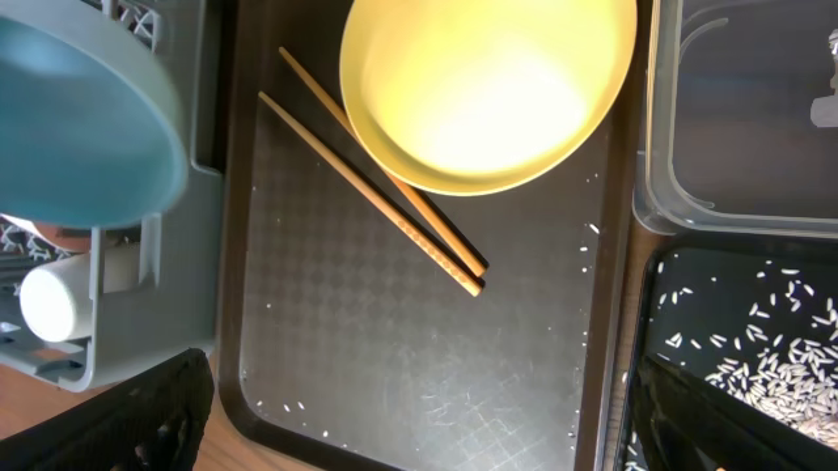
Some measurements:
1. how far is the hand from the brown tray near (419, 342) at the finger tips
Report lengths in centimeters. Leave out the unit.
20.7
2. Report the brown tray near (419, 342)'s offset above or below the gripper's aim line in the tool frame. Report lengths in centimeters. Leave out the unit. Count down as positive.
12.1
